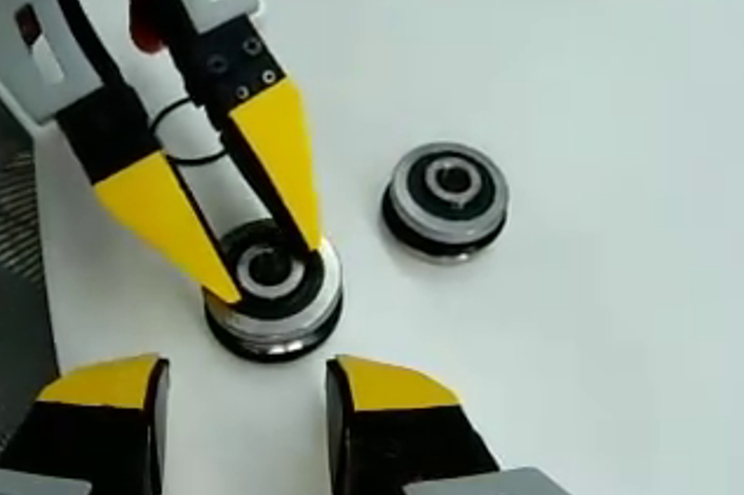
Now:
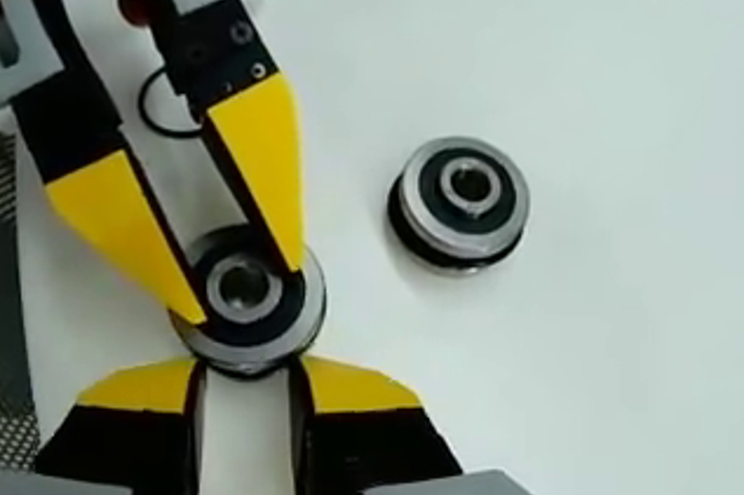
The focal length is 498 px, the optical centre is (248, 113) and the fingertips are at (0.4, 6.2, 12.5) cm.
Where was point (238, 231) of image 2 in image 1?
[259, 224]
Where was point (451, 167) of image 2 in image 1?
[436, 166]
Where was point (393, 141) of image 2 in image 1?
[383, 148]
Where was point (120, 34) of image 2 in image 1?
[140, 59]
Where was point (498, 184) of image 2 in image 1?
[478, 178]
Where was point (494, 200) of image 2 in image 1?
[475, 192]
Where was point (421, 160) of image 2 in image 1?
[408, 163]
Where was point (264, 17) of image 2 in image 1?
[268, 33]
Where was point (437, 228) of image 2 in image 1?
[426, 218]
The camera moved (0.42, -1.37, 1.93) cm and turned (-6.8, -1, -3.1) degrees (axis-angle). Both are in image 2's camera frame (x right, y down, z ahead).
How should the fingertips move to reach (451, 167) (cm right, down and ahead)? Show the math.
In image 1: (436, 166)
Lens distortion: small
With the camera's turn undone = (436, 166) rotated by (6.8, 1, 3.1) degrees = (443, 117)
Disparity in y = 117 - 167 = -50 px
Pixels from centre = 117 - 113 = 4 px
Depth = (focal length * move down - pixels from centre * move ahead) / disparity = (498 * (-1.37) - 4 * 1.93) / (-50) = (-682.26 - 7.72) / (-50) = -689.98 / (-50) = 13.8 cm
Right of the camera ~ 6.0 cm
Down from the camera ~ 1.6 cm
From the fingertips = (right, down, depth) - fingertips = (6.0, 1.6, 13.8) - (0.4, 6.2, 12.5) = (5.6, -4.6, 1.3) cm
Between the fingers? no
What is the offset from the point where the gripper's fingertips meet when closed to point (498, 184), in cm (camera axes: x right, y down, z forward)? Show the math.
In image 1: (478, 178)
Lens distortion: noticeable, but triangulation still works here
With the camera's turn undone = (478, 178) rotated by (6.8, 1, 3.1) degrees = (484, 131)
Disparity in y = 131 - 184 = -53 px
Pixels from centre = 131 - 113 = 18 px
Depth = (focal length * move down - pixels from centre * move ahead) / disparity = (498 * (-1.37) - 18 * 1.93) / (-53) = (-682.26 - 34.74) / (-53) = -717 / (-53) = 13.5 cm
Right of the camera ~ 7.5 cm
Down from the camera ~ 2.1 cm
From the fingertips = (right, down, depth) - fingertips = (7.5, 2.1, 13.5) - (0.4, 6.2, 12.5) = (7.1, -4.1, 1.0) cm
Between the fingers? no
